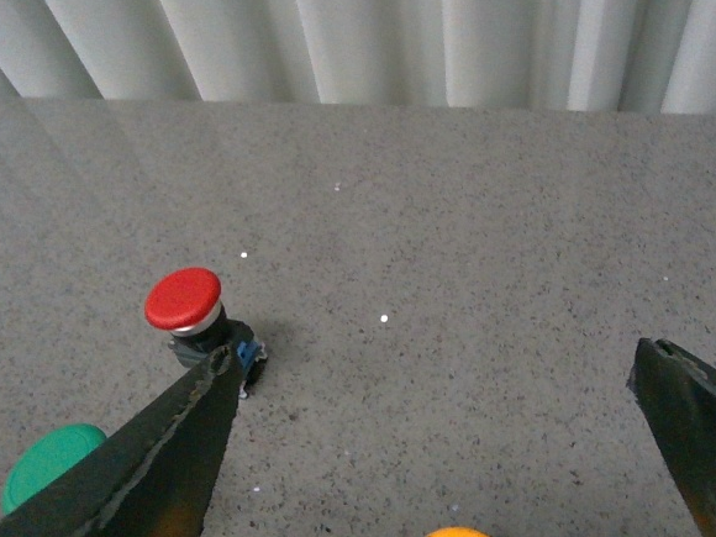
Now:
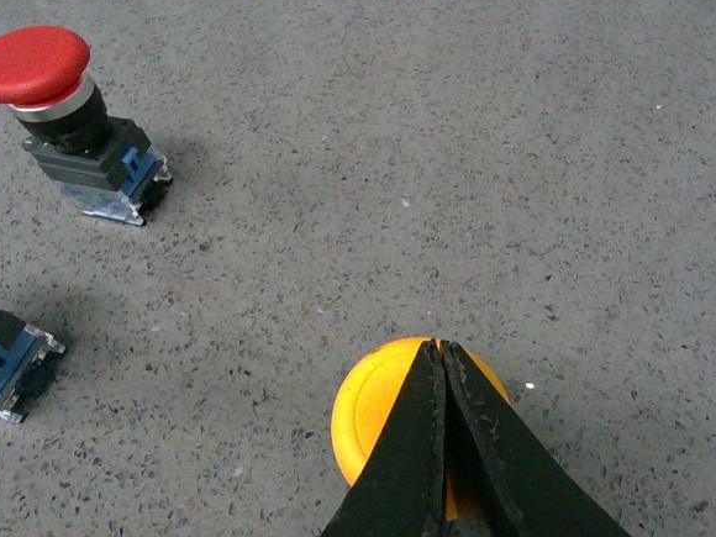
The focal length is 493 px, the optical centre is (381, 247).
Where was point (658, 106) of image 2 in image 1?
[665, 278]
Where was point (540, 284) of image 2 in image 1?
[565, 451]
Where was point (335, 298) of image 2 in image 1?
[396, 463]
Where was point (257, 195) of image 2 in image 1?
[333, 370]
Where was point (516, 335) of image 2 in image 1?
[546, 498]
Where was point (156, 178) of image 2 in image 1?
[256, 358]
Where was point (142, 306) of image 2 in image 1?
[246, 469]
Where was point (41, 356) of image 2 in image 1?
hidden
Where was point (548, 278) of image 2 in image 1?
[572, 445]
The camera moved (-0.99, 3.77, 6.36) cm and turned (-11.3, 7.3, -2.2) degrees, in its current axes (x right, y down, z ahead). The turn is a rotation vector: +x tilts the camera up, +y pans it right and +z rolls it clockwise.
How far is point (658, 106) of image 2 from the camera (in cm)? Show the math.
Match in image 1: (665, 278)
Lens distortion: small
Corrected for the turn = (665, 278) rotated by (11.3, -7.3, 2.2) degrees = (588, 190)
Shift in y = 190 − 106 = 84 px
Pixels from centre = 190 − 247 = -57 px
Depth = (focal length × move down − pixels from centre × move ahead) / shift = (493 × 3.77 − (-57) × 6.36) / 84 = (1858.61 − (-362.52)) / 84 = 2221.13 / 84 = 26.4 cm
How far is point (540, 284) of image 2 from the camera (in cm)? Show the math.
Match in image 1: (565, 451)
Lens distortion: small
Corrected for the turn = (565, 451) rotated by (11.3, -7.3, 2.2) degrees = (482, 344)
Shift in y = 344 − 284 = 60 px
Pixels from centre = 344 − 247 = 97 px
Depth = (focal length × move down − pixels from centre × move ahead) / shift = (493 × 3.77 − 97 × 6.36) / 60 = (1858.61 − 616.92) / 60 = 1241.69 / 60 = 20.7 cm
